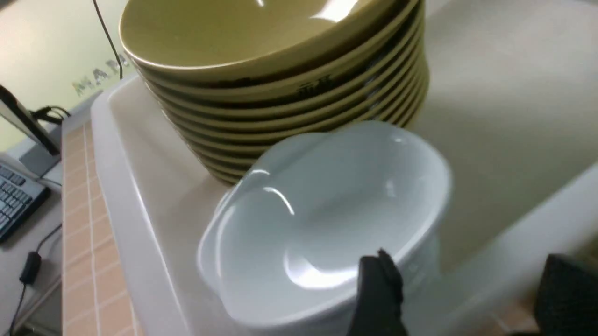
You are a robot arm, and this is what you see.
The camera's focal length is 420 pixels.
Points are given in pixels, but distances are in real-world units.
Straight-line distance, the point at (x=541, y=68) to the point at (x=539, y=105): 5.5 cm.
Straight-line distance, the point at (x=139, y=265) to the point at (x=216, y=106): 11.1 cm.
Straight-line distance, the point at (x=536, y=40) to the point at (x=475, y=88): 9.1 cm.
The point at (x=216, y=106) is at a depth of 26.1 cm.
